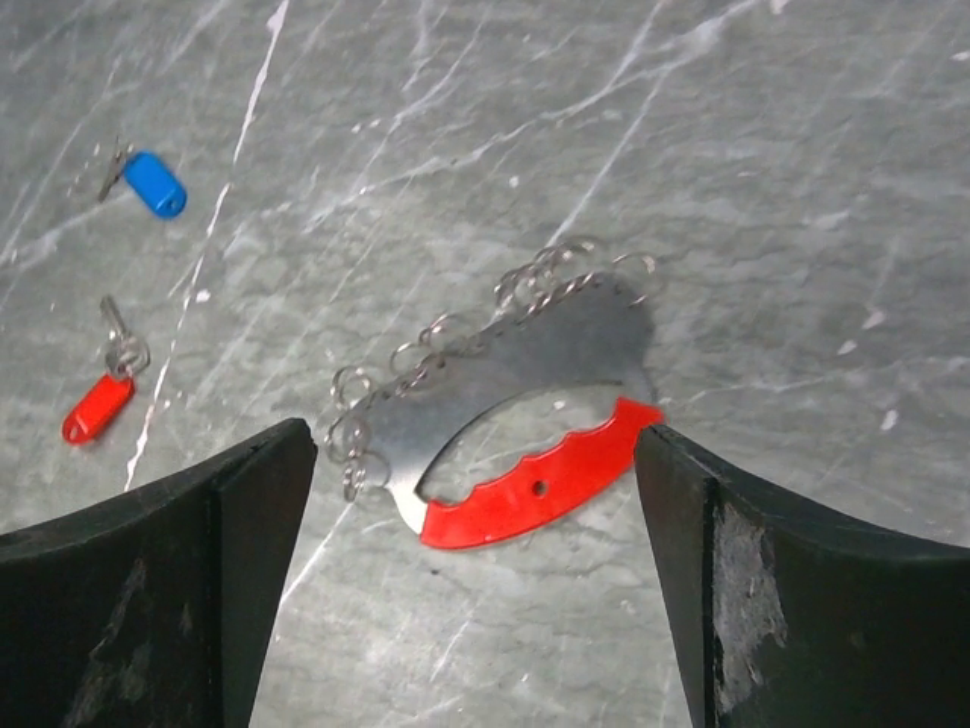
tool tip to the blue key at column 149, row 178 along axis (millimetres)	208
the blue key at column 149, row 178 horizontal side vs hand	left
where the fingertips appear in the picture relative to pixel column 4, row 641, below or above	above
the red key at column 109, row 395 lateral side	left
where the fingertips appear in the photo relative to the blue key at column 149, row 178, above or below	below
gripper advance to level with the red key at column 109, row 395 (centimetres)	10.6
